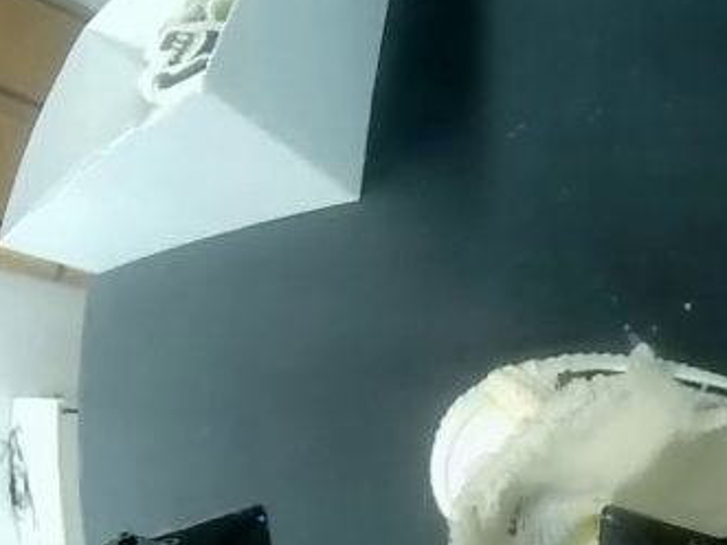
| deeper of the surface at (62, 291) and the surface at (137, 407) | The surface at (62, 291). |
| direct distance the surface at (708, 231)–the surface at (414, 473) | 208 mm. |
| the surface at (708, 231)-the surface at (367, 174) closer to camera | The surface at (708, 231). |
| camera-to-surface at (646, 64) distance | 229 mm. |
